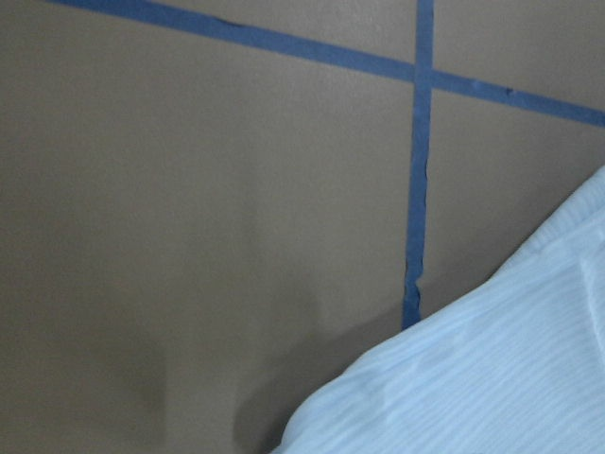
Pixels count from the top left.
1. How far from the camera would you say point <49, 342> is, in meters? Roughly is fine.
About 0.15 m.
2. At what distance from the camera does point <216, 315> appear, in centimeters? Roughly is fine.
17 cm from the camera.
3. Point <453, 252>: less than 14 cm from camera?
Nope.
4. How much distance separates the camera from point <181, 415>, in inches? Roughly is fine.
About 6 in from the camera.
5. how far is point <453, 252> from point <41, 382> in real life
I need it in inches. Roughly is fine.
7 in
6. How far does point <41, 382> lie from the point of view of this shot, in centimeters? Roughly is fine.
The depth is 15 cm.
